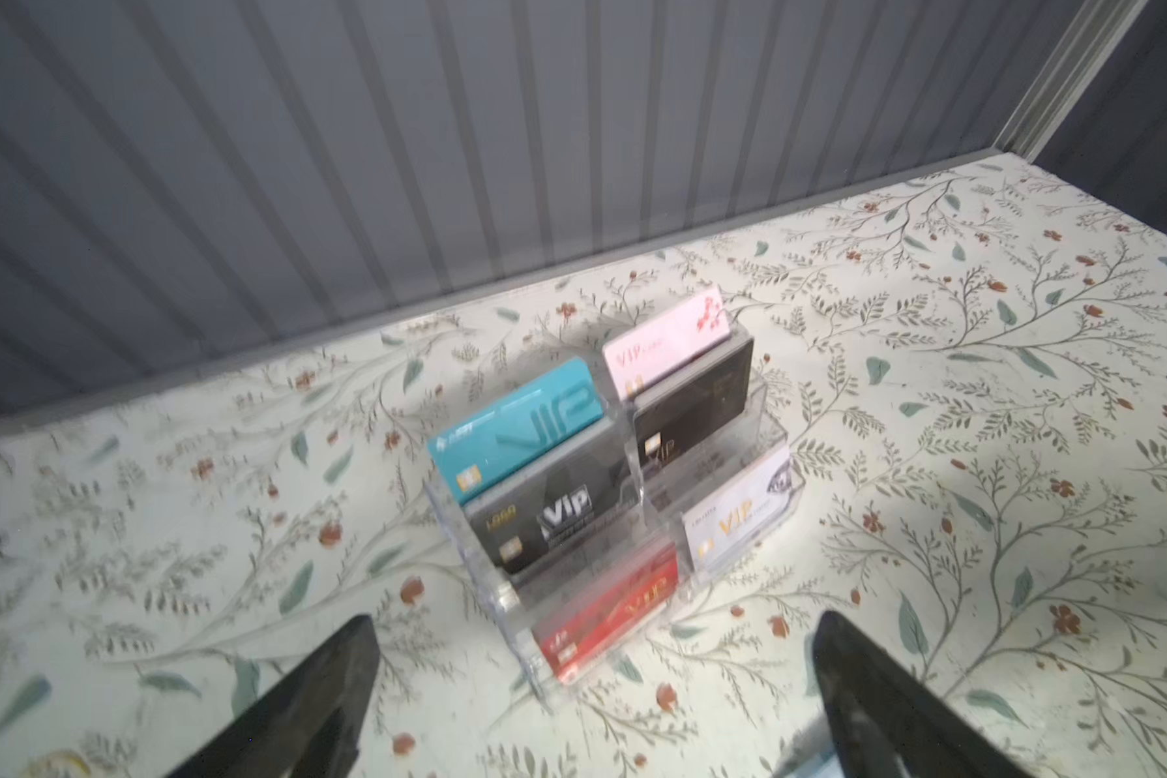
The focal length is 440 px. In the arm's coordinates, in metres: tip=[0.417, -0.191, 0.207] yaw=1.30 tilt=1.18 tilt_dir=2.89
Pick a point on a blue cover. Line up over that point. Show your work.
Blue cover: pixel (481, 450)
Where the gripper would land: (609, 732)
Gap right in the image: about -0.057 m
Gap up in the image: about 0.097 m
Image right, in the arm's axes = (cos(yaw), sin(yaw)) = (cos(1.30), sin(1.30)) = (0.267, 0.964)
Image up, in the arm's axes = (-sin(yaw), cos(yaw)) = (-0.964, 0.267)
Move = gap right * image right + gap up * image up = -0.057 * (0.267, 0.964) + 0.097 * (-0.964, 0.267) = (-0.109, -0.029) m
New position = tip + move = (0.417, -0.191) + (-0.109, -0.029) = (0.308, -0.220) m
Distance to move = sqrt((-0.109)^2 + (-0.029)^2) = 0.113 m
Lined up to begin with (within 0.02 m)? 0.113 >= 0.02, so no
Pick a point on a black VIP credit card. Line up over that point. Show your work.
Black VIP credit card: pixel (563, 493)
Where the gripper would land: (609, 732)
Gap right in the image: about -0.019 m
Gap up in the image: about 0.086 m
Image right, in the arm's axes = (cos(yaw), sin(yaw)) = (cos(1.30), sin(1.30)) = (0.267, 0.964)
Image up, in the arm's axes = (-sin(yaw), cos(yaw)) = (-0.964, 0.267)
Move = gap right * image right + gap up * image up = -0.019 * (0.267, 0.964) + 0.086 * (-0.964, 0.267) = (-0.088, 0.005) m
New position = tip + move = (0.417, -0.191) + (-0.088, 0.005) = (0.329, -0.186) m
Distance to move = sqrt((-0.088)^2 + 0.005^2) = 0.088 m
Lined up to begin with (within 0.02 m)? 0.088 >= 0.02, so no
